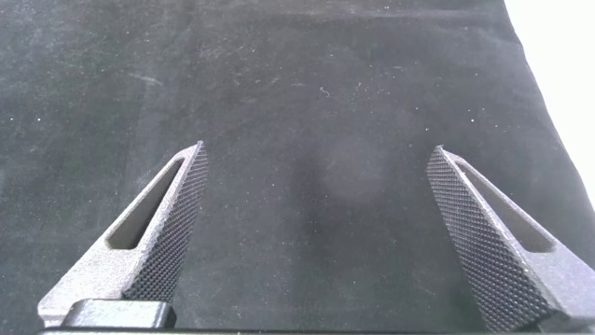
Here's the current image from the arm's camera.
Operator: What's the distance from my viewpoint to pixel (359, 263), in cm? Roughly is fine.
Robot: I'd say 20 cm.
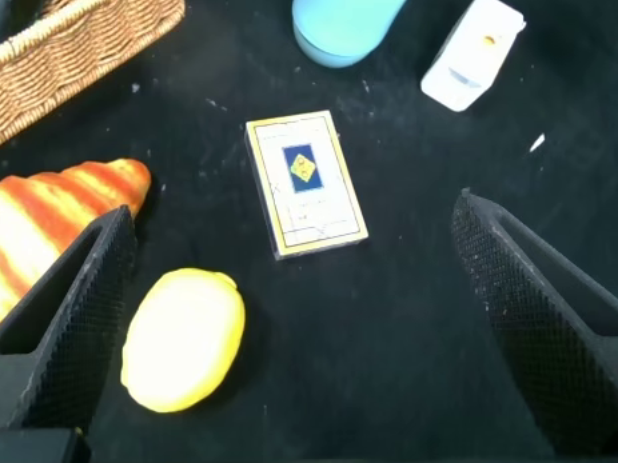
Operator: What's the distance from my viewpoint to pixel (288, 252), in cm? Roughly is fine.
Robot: I'd say 28 cm.
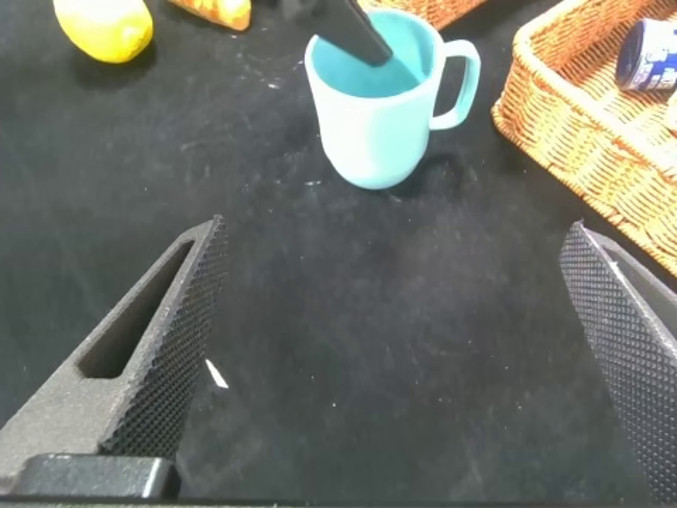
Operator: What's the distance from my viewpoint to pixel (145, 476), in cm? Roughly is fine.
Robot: I'd say 7 cm.
